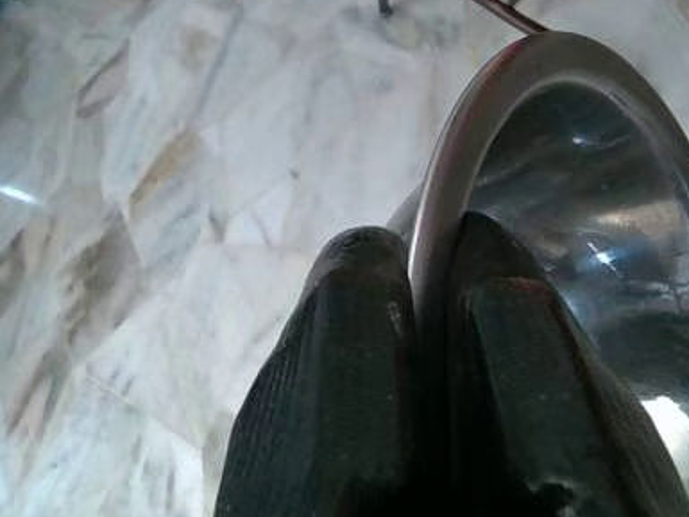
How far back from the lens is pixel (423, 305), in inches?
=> Depth: 3.2 in.
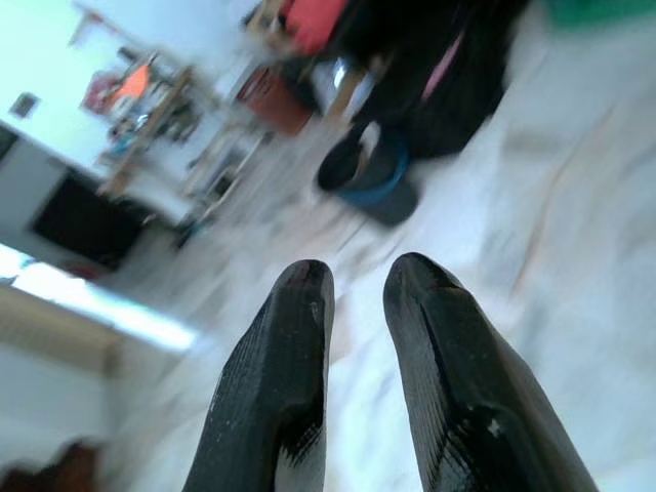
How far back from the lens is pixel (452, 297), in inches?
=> Depth: 2.9 in.
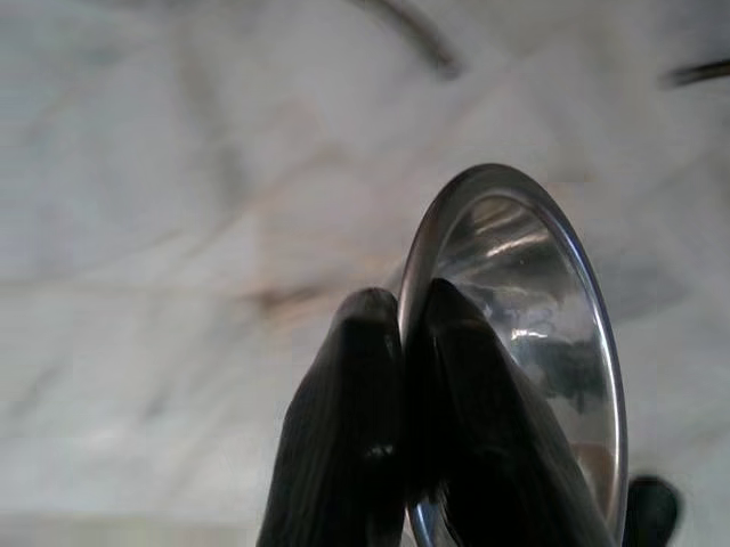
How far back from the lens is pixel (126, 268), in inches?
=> Depth: 31.4 in.
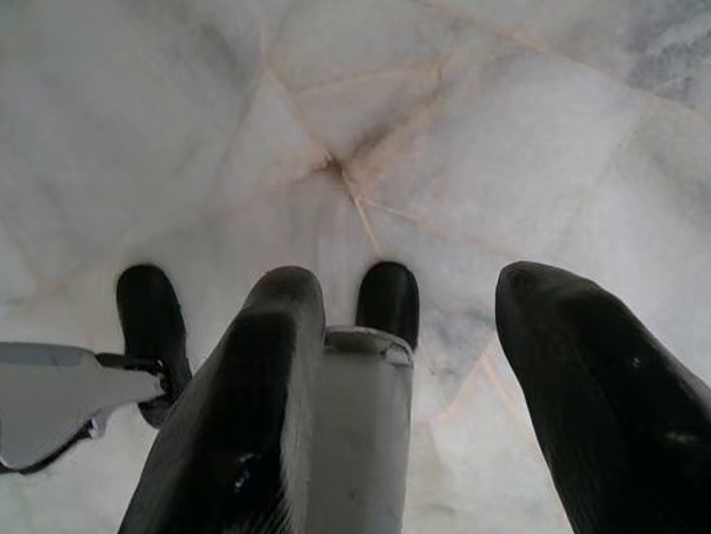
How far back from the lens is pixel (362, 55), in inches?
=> Depth: 24.8 in.
